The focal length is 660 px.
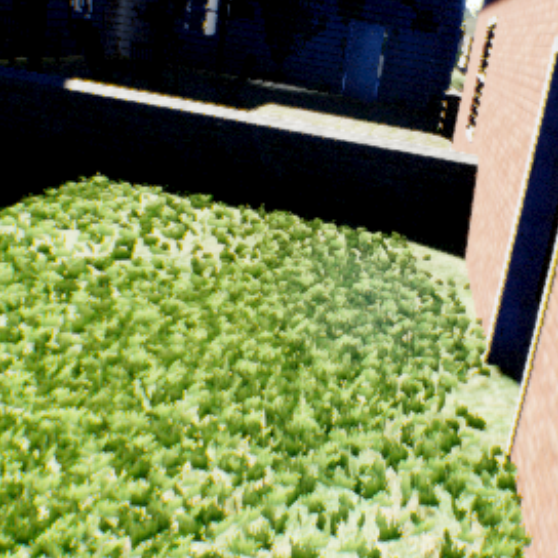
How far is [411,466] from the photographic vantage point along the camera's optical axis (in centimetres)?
330

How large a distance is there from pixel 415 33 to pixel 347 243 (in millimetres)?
13853

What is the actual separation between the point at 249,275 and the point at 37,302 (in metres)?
1.46

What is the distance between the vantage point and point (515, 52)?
5.37 m

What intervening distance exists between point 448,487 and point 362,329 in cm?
147

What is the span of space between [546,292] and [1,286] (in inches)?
131

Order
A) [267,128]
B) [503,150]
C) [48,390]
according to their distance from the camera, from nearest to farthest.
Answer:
[48,390]
[503,150]
[267,128]

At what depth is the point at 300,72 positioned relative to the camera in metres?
19.0

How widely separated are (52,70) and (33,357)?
12.0 m

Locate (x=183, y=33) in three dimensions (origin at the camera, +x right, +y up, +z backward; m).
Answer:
(-2.83, 7.40, -19.31)

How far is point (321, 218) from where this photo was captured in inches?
276

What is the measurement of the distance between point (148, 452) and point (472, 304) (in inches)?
127

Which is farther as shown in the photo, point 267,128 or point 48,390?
point 267,128

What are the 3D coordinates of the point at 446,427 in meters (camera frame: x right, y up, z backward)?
(0.90, -0.76, -3.57)

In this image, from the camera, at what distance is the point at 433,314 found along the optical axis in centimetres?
474

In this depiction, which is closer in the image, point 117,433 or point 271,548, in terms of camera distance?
point 271,548

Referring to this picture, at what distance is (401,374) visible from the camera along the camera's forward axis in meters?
4.13

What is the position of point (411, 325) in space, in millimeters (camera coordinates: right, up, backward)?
(961, -306, -4720)

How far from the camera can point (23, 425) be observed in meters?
3.26

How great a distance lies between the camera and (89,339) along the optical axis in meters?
4.03

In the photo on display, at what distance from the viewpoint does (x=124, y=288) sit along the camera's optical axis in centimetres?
471

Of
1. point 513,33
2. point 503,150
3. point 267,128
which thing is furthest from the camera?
point 267,128

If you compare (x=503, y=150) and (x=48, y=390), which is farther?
(x=503, y=150)
